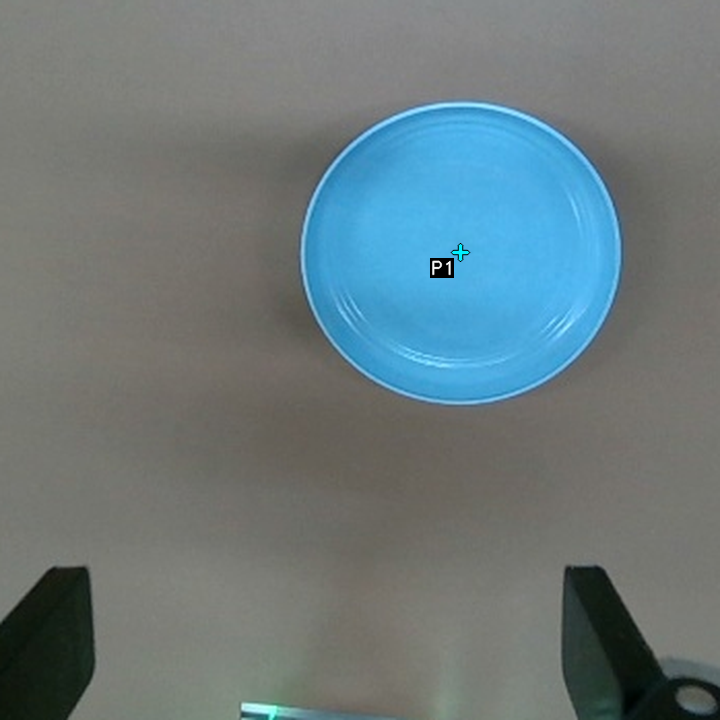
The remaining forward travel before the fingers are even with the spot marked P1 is 35.7 cm.
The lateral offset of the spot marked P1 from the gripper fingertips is 6.2 cm right.
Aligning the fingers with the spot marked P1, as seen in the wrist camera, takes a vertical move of 5.0 cm up.
